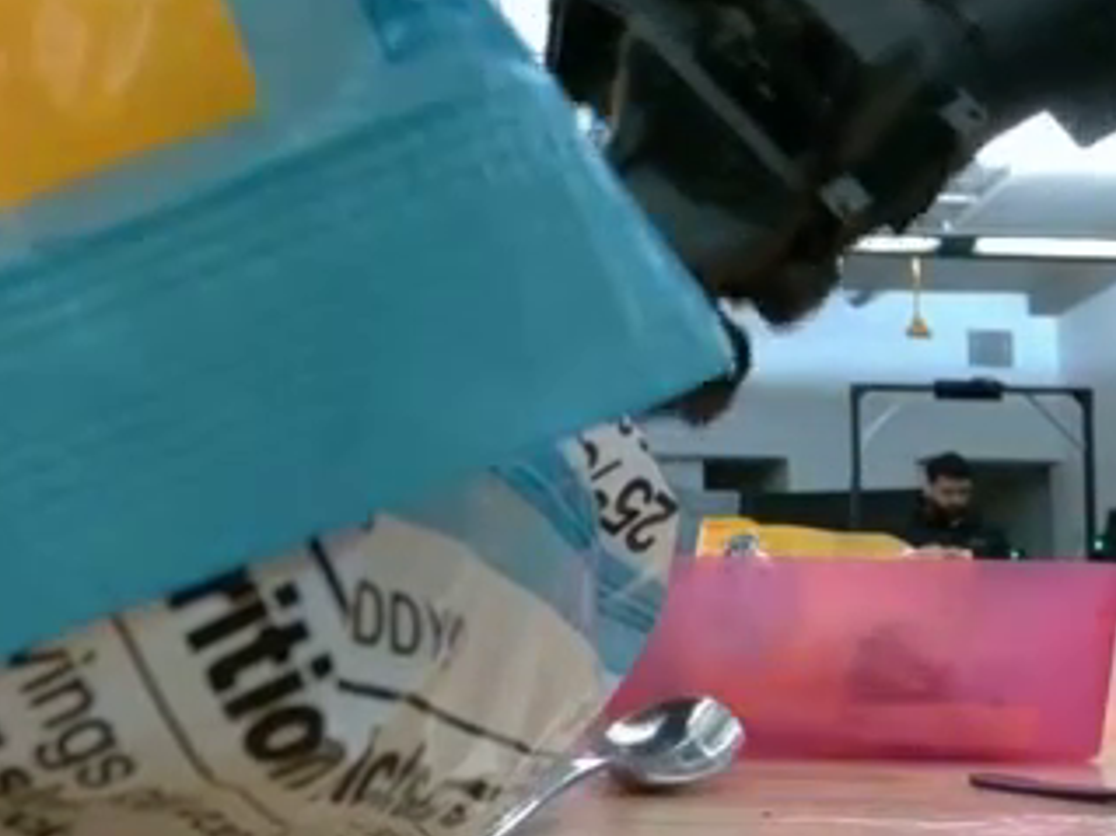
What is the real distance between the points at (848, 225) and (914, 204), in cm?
4.7
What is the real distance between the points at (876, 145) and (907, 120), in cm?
0.8
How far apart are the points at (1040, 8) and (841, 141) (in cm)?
11.2
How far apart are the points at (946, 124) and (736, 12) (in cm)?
6.1
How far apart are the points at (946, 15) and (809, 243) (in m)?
0.09
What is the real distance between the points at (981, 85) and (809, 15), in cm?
10.3
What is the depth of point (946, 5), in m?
0.22
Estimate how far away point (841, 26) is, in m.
0.22
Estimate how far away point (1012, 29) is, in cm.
29.6
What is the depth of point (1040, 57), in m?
0.30
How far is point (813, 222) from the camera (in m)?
0.30
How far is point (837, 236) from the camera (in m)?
0.29
